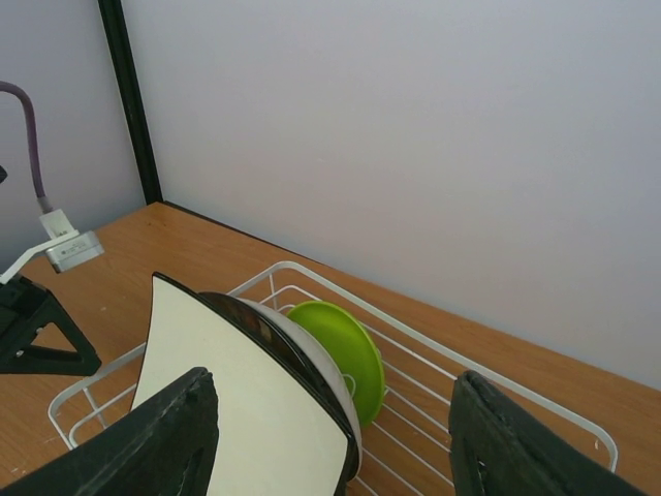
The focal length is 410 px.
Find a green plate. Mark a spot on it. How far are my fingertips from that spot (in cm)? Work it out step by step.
Where the fingertips would meet: pixel (336, 383), depth ≈ 9.6 cm
Green plate: pixel (332, 324), depth ≈ 43.4 cm
Forward = object depth - fingertip depth = 43.4 - 9.6 = 33.8 cm
Right of the fingertips ≈ 0.0 cm
Down from the fingertips ≈ 5.2 cm
Distance = √(forward² + right² + down²) = √(33.8² + 0.0² + 5.2²) = 34.2 cm
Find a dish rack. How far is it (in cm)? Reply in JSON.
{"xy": [407, 439], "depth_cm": 45.9}
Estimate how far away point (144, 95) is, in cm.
82.4
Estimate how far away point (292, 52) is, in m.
0.59
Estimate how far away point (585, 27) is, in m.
0.40
